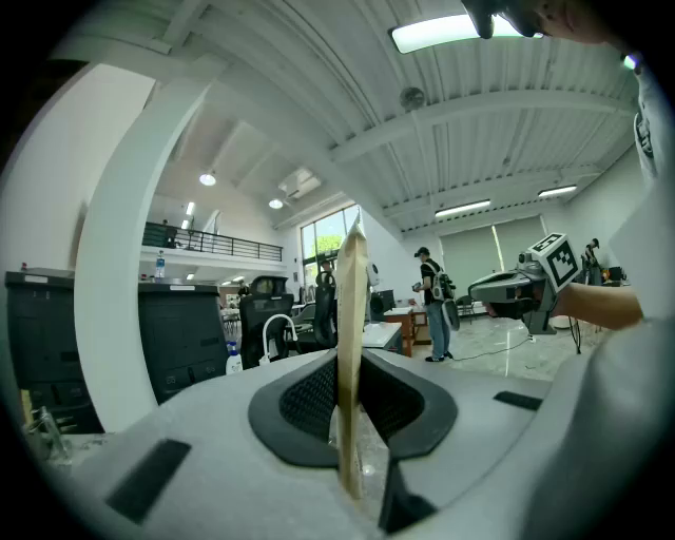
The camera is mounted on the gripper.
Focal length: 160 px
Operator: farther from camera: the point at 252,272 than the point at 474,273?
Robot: Yes.
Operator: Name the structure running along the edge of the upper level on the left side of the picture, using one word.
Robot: Railing
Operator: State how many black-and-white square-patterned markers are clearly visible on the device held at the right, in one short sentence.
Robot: There is one large patterned marker clearly visible on its side.
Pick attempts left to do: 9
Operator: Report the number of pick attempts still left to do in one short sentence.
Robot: There are 9 pick attempts left to do.
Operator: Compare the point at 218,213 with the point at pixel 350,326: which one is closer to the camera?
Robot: point at pixel 350,326
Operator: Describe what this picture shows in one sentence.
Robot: A fisheye view from a gripper holding a thin, upright tan object in a large white room with office chairs, desks, black cases and people using handheld devices.
